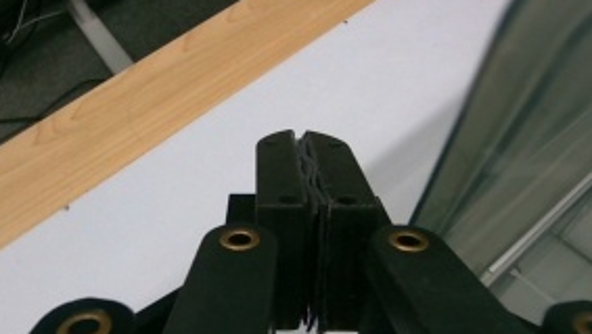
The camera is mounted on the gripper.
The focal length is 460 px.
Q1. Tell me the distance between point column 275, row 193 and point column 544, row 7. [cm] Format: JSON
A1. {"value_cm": 27.0}

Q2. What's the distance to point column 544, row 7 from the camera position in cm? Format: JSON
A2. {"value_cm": 28.6}

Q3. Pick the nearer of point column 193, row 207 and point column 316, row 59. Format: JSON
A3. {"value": "point column 193, row 207"}

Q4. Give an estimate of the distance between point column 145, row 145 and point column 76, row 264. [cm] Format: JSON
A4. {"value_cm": 9.3}

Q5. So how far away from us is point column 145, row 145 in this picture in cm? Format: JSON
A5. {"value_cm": 28.4}

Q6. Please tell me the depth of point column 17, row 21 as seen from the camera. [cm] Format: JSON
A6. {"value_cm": 154.3}

